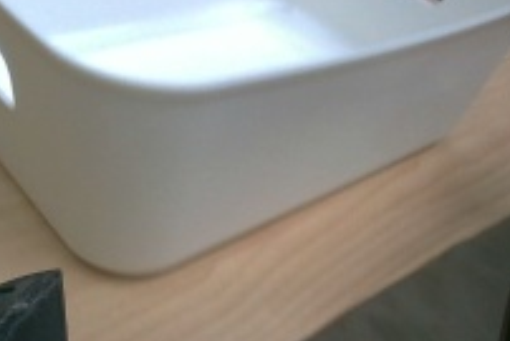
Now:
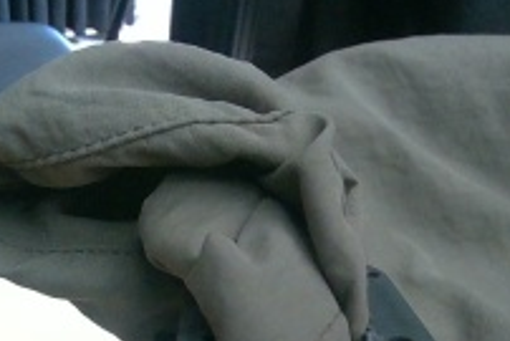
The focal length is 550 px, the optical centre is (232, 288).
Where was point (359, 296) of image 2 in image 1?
moved
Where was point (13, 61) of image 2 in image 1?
out of view
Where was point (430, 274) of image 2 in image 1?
out of view
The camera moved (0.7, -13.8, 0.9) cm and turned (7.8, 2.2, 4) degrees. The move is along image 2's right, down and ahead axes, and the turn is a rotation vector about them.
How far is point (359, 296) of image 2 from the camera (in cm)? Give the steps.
Match in image 1: it moved, so can't triangulate
Estimated depth ≈ 8.5 cm
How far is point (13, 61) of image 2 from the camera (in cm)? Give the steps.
Match in image 1: out of view, so can't triangulate
Estimated depth ≈ 100.6 cm
